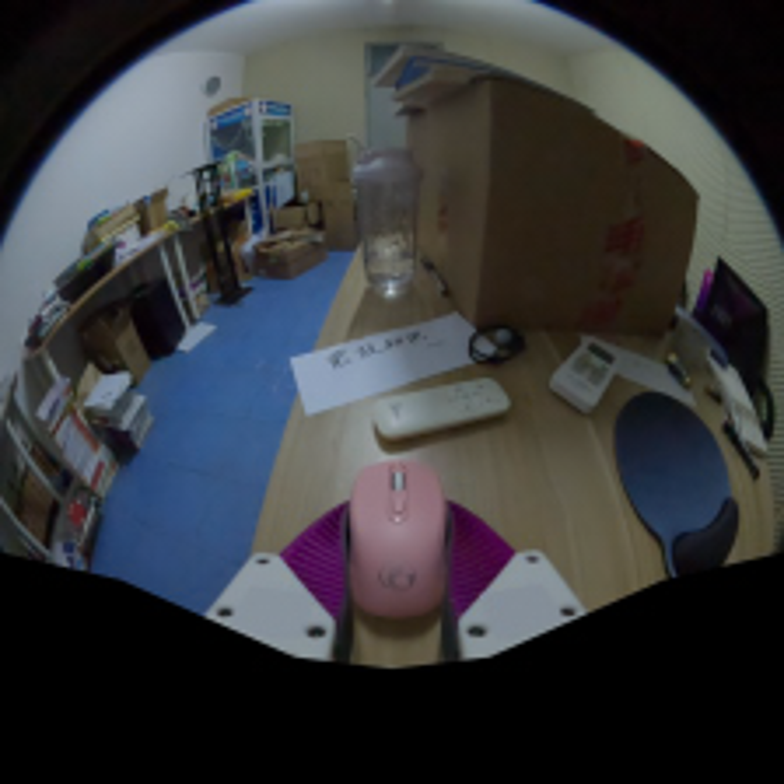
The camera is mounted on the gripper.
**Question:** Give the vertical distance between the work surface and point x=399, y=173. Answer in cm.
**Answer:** 18.2 centimeters

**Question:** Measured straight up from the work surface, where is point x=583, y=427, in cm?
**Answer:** 0.0 centimeters

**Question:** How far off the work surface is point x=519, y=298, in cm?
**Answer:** 4.8 centimeters

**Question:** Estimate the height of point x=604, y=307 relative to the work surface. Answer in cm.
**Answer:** 4.4 centimeters

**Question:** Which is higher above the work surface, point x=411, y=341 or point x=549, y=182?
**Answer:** Point x=549, y=182

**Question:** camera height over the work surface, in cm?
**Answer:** 20.4 centimeters

